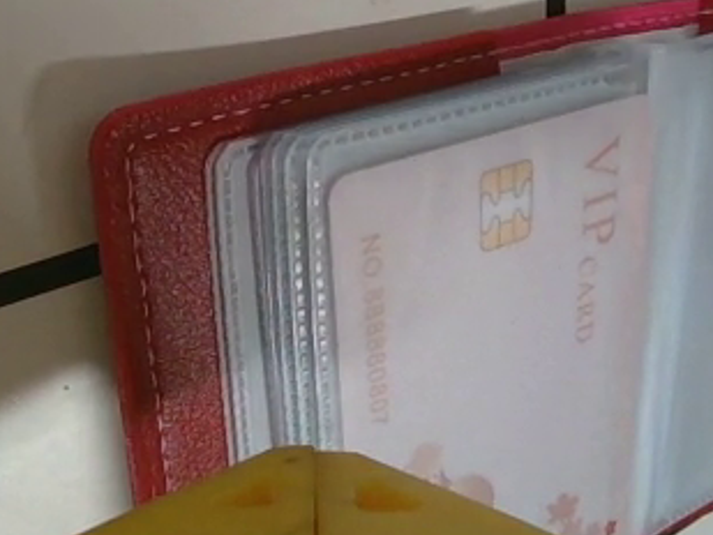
How far does the point at <164, 450> lie from the point of view of this shot in m? -> 0.111 meters
Find out if the point at <451, 450> is farther than 0.096 meters from the camera
Reply YES or NO. -> YES
Is the point at <333, 513> less than 0.03 meters from the camera? Reply YES or NO. -> NO
Depth estimate for the point at <515, 277>, please. I need it in m. -> 0.125 meters
Which is closest to the camera between the point at <95, 8> and the point at <534, 5>? -> The point at <95, 8>
Looking at this photo, what's the depth of the point at <704, 409> in m? -> 0.174 meters
Find the real distance, not the image one, between the point at <451, 450> and the point at <164, 450>. I need it in m. -> 0.041 meters
